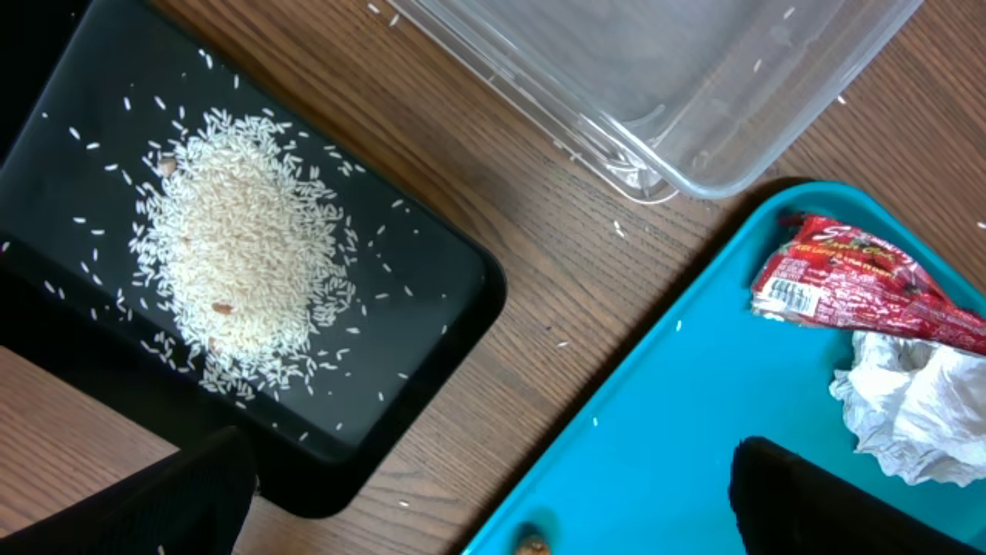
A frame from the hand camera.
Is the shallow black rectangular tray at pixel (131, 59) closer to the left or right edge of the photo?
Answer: left
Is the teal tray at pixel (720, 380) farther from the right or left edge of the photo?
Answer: left
